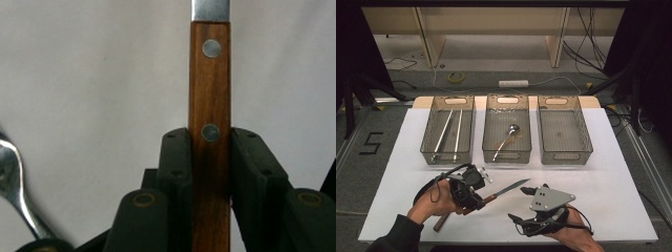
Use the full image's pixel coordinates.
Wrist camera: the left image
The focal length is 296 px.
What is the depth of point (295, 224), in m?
0.061
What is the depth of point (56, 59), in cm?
15.6
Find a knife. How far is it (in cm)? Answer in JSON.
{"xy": [210, 105], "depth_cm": 8.4}
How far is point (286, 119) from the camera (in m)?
0.171
